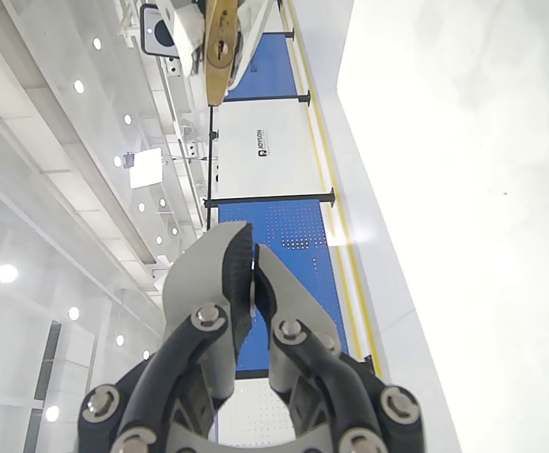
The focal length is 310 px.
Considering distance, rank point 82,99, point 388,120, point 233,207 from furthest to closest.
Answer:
point 82,99
point 233,207
point 388,120

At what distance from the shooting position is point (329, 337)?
0.087 meters

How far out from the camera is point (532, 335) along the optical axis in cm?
24.7

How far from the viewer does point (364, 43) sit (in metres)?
0.573

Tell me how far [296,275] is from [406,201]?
2.018 metres

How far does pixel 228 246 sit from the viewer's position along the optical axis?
0.111 m

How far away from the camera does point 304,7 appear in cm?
363.8

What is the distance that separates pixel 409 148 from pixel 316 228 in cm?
225.9

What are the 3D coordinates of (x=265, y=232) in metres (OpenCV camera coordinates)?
(-0.079, 0.056, 2.618)

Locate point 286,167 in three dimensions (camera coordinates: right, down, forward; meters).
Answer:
(0.115, -0.576, 3.047)

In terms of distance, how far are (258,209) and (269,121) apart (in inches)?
46.17

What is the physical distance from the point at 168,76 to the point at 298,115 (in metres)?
3.895

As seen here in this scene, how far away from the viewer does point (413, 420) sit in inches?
2.68

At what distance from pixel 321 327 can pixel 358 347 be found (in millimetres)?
2317

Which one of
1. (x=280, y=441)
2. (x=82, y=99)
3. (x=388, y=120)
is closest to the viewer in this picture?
(x=388, y=120)

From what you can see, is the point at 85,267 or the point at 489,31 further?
the point at 85,267

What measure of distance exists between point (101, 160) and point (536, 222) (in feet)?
19.654

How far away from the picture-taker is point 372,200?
2.042 metres

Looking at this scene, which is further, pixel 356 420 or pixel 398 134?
pixel 398 134

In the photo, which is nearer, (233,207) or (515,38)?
(515,38)

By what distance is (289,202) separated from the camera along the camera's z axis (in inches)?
110.60

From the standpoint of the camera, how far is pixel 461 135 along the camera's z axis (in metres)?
0.336

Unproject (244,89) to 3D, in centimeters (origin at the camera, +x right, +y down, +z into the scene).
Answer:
(-35.4, -160.6, 366.4)
